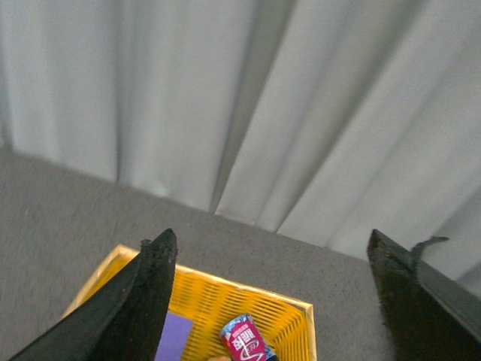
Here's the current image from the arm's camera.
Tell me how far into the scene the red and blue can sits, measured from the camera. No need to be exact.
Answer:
0.36 metres
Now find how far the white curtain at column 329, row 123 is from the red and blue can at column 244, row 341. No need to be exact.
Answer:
0.32 metres
